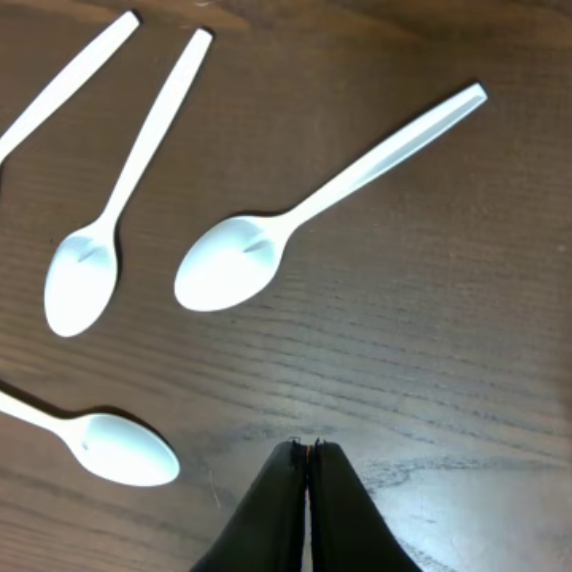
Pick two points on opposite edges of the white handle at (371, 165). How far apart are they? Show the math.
Actual size ≈ 10.2 cm
Opposite edges: (287, 225), (481, 89)
Size in pixels = √((481 − 287)² + (225 − 89)²) = 237 px
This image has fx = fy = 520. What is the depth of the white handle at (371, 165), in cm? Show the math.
Depth = focal length × actual size ÷ size in pixels = 520 × 10.2 ÷ 237 = 22.4 cm
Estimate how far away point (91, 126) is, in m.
0.251
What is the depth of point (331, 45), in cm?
22.7
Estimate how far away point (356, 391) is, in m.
0.248
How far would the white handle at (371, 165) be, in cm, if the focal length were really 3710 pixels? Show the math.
Depth = focal length × actual size ÷ size in pixels = 3710 × 10.2 ÷ 237 = 159.7 cm
